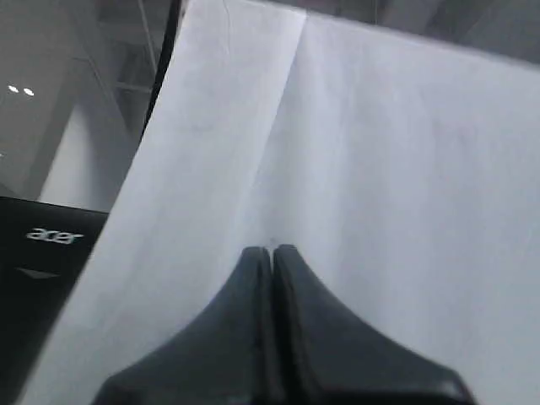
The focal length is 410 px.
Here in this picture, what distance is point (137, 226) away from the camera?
0.682 metres

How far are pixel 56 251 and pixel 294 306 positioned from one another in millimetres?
851

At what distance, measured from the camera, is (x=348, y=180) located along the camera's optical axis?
2.599 feet

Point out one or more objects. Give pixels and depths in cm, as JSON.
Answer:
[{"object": "curtain", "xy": [379, 169], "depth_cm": 79.7}, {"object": "dark Acer monitor", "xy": [51, 235], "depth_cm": 84.6}]

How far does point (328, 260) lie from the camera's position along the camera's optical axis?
741mm

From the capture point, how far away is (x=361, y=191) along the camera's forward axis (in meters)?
0.787

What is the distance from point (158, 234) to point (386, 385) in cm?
67.1

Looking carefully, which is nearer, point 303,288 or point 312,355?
point 312,355

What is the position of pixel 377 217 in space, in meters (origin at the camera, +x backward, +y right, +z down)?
(-0.774, 0.203, 0.062)

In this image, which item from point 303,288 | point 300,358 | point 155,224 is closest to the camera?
point 300,358

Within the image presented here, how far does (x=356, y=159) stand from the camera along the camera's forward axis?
31.60 inches

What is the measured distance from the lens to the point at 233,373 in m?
0.057

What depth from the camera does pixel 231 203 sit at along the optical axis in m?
0.724

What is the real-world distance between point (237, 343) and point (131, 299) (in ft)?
2.102

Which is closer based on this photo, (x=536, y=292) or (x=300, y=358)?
(x=300, y=358)

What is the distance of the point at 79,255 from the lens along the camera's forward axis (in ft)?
2.682

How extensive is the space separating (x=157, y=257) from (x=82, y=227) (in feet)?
0.948

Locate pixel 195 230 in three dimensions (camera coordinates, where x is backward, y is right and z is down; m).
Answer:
(-0.705, -0.124, 0.080)
